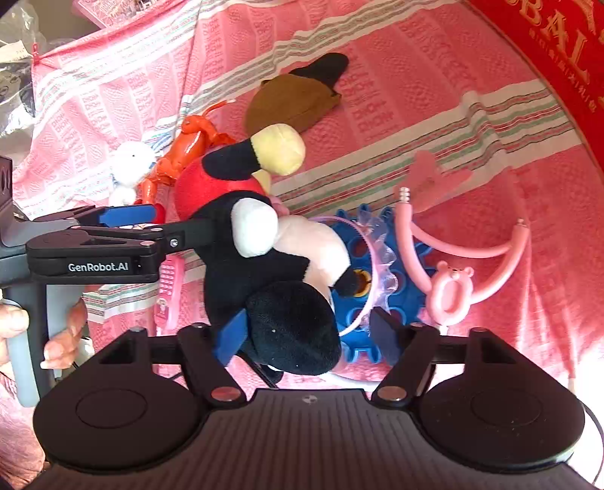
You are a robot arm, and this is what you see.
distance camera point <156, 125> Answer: 16.8 inches
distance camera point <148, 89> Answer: 17.3 inches
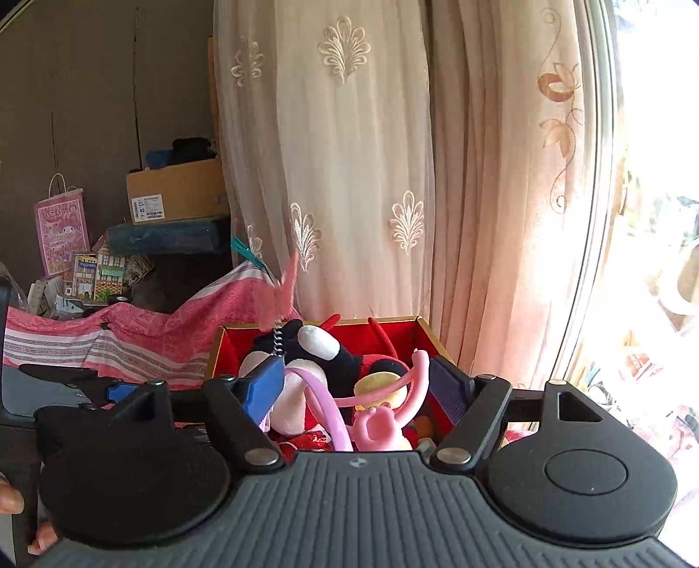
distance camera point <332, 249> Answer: 19.3 inches
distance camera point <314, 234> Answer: 18.9 inches
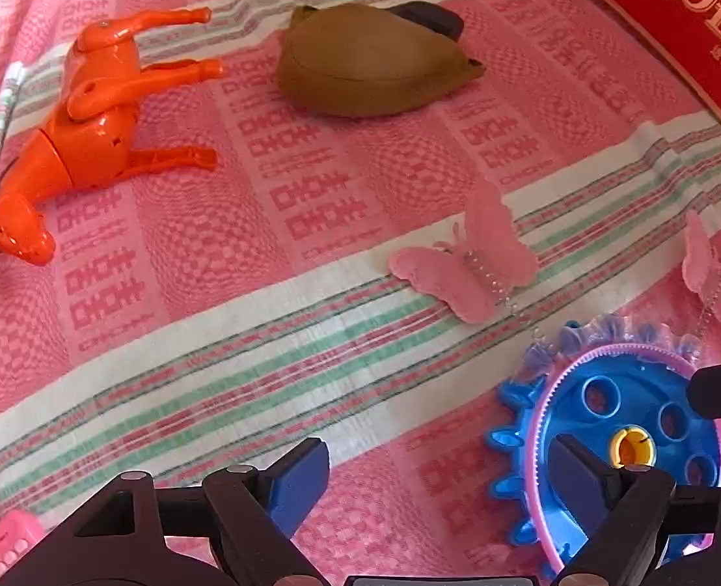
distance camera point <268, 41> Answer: 11.1 inches
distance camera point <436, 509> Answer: 6.8 inches
